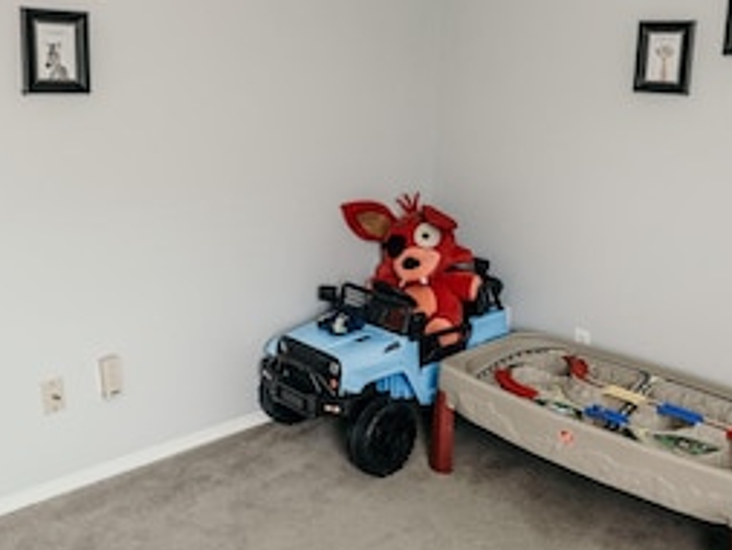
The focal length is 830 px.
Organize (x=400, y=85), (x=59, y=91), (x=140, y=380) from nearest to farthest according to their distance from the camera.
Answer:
(x=59, y=91) < (x=140, y=380) < (x=400, y=85)

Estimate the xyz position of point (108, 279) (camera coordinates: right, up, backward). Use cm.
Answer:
(-85, 0, -277)

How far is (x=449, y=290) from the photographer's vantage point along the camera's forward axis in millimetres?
3132

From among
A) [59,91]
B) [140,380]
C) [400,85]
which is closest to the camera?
[59,91]

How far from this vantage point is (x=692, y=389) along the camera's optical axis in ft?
9.16

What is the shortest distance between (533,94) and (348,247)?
987 mm

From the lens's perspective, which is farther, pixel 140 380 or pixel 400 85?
pixel 400 85

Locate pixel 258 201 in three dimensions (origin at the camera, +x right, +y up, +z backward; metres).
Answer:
(-0.40, 0.29, -3.11)

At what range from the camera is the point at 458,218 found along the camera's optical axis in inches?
142

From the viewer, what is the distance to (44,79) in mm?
2462

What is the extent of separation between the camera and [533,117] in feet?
10.6

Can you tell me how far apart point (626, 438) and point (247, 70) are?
1768 millimetres

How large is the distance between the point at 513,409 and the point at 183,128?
145 centimetres

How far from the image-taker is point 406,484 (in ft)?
9.58

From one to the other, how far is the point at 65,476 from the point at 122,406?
277mm

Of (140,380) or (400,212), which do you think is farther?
(400,212)

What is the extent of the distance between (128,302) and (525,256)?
155 centimetres

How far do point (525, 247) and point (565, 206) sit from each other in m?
0.27

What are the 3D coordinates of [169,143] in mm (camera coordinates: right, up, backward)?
(-668, 459, -2807)

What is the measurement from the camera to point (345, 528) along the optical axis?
2654 millimetres

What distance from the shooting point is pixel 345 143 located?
3.34 meters

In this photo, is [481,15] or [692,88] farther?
[481,15]

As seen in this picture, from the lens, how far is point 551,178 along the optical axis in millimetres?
3207
